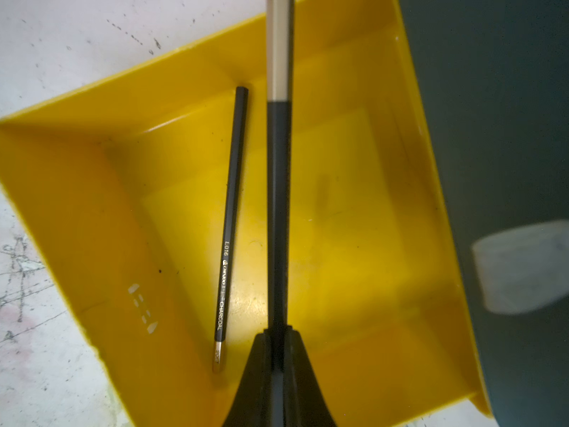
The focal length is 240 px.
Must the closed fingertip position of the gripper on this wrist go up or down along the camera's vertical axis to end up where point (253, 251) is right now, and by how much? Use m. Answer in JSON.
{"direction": "up", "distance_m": 0.025}

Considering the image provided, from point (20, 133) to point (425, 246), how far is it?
227 millimetres

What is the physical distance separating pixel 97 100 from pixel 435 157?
13.5 cm

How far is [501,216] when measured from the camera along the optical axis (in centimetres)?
7.3

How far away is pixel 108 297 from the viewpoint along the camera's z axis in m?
0.105

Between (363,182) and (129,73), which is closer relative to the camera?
(129,73)

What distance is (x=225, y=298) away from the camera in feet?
0.529

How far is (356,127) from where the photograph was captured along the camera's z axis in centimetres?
15.6

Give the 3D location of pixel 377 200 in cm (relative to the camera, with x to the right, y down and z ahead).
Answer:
(6.3, -0.8, 16.5)

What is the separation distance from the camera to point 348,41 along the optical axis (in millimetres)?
146

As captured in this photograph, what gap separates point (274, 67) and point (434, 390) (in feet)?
0.531

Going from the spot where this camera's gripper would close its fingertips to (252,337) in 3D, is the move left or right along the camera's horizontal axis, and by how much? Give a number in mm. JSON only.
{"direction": "left", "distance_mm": 20}

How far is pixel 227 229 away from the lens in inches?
6.03

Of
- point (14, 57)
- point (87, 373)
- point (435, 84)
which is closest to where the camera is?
point (435, 84)

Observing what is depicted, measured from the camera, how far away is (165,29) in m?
0.139

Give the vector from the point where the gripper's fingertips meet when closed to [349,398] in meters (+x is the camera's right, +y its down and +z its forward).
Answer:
(0.041, 0.050, 0.045)

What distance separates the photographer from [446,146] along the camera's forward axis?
8.3cm

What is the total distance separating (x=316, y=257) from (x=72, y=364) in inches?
7.21

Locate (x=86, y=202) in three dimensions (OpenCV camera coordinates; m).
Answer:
(-0.097, -0.005, 0.112)

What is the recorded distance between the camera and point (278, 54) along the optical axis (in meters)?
0.062

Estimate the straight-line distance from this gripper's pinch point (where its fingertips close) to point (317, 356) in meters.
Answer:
0.095

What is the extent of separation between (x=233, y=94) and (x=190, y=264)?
0.346ft

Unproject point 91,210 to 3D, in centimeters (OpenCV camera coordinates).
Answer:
(-9.6, -0.2, 11.4)

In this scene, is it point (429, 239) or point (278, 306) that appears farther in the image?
point (429, 239)

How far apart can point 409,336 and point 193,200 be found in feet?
0.543

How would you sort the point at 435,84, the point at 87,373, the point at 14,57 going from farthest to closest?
the point at 87,373, the point at 14,57, the point at 435,84
